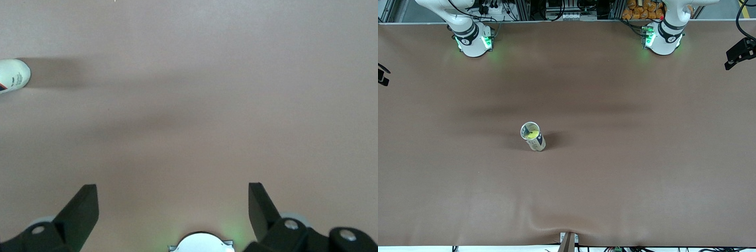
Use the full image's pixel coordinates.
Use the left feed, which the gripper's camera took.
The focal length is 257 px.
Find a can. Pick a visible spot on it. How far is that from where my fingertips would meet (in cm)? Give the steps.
Where the fingertips would meet: at (173, 187), depth ~ 16.4 cm
Can: at (0, 80), depth ~ 50.5 cm
Ahead = object depth - fingertip depth = 50.5 - 16.4 = 34.1 cm
Right of the fingertips ~ -36.7 cm
Down from the fingertips ~ -8.8 cm
Total distance = sqrt(ahead**2 + right**2 + down**2) = sqrt(34.1**2 + (-36.7)**2 + (-8.8)**2) = 50.9 cm
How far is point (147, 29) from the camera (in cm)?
59.3
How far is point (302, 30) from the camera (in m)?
0.591
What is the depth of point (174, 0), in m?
0.578
